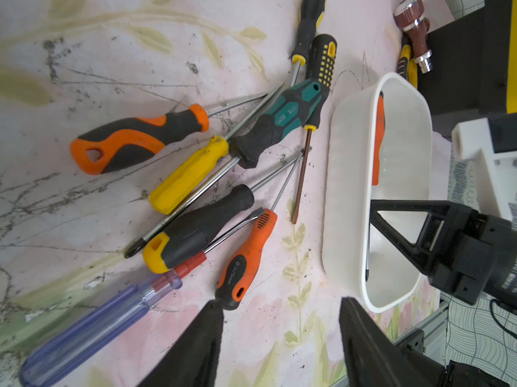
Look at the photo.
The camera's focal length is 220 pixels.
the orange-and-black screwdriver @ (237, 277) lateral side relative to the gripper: left
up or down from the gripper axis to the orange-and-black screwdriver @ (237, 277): down
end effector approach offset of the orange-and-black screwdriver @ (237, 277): 6.5 cm
